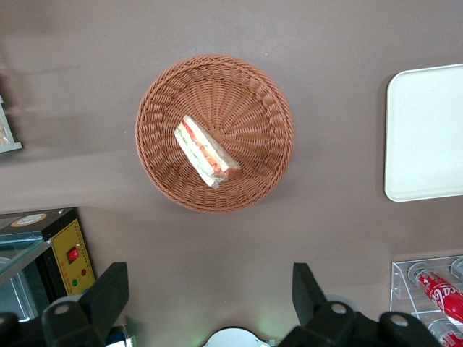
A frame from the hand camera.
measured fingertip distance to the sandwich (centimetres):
33.5
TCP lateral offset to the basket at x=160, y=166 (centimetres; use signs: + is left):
13.1
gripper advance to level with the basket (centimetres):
40.1
